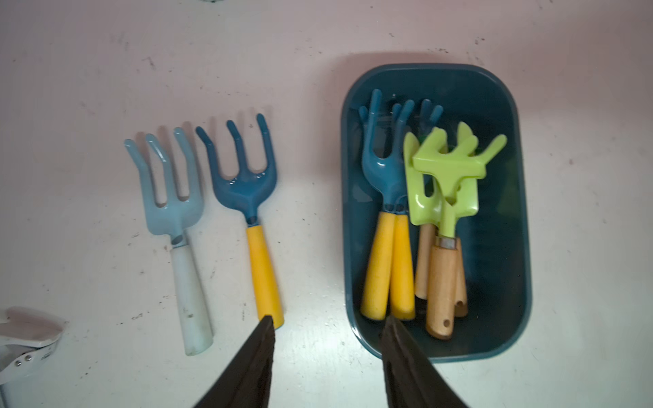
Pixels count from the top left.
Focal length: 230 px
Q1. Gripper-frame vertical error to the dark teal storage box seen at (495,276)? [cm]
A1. down by 7.9

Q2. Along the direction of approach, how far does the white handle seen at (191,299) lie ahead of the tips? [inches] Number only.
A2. 3.9

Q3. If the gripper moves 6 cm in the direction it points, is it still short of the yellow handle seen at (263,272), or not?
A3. yes

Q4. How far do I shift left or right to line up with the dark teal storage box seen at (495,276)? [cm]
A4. right by 16.9

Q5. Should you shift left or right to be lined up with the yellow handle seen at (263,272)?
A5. left

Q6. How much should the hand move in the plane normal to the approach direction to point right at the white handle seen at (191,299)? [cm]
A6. left by 13.6, down by 9.8

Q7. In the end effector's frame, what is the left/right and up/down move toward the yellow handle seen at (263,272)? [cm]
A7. left by 6.6, down by 8.0

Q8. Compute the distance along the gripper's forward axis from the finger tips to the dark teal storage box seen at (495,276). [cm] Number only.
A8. 11.0

